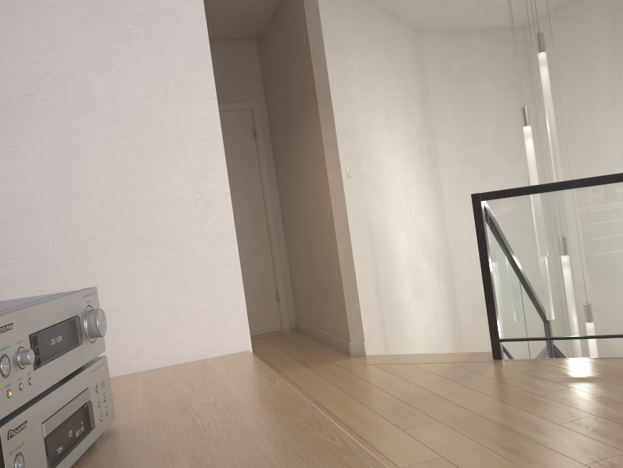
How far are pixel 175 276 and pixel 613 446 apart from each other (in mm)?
1921

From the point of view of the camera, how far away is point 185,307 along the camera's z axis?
115 centimetres

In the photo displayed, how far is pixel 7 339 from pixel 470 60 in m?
6.50

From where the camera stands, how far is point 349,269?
14.5 feet

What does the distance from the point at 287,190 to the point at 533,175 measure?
207cm

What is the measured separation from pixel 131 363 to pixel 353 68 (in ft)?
13.1

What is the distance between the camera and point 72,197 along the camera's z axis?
110 cm

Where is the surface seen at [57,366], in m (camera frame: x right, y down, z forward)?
(-0.26, 0.13, 0.65)

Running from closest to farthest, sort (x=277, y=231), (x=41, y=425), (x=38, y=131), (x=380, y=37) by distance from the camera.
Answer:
(x=41, y=425)
(x=38, y=131)
(x=380, y=37)
(x=277, y=231)

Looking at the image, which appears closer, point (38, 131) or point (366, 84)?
point (38, 131)

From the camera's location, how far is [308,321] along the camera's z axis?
5484 mm

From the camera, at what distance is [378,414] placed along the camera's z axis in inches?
122

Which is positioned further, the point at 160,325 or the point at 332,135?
the point at 332,135

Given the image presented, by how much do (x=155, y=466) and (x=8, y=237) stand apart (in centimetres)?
60

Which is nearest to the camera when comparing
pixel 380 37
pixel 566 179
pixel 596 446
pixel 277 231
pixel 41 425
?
pixel 41 425

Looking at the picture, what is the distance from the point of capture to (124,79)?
1.13m

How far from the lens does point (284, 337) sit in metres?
5.61

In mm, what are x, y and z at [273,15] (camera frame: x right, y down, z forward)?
(-315, -1795, 5239)

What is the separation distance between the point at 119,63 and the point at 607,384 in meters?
2.78

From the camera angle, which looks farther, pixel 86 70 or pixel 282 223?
pixel 282 223

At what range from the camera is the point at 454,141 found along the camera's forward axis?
6.42 meters

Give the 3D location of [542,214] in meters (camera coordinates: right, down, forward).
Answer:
(1.33, -0.11, 3.61)

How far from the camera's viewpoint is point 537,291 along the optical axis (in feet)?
12.0
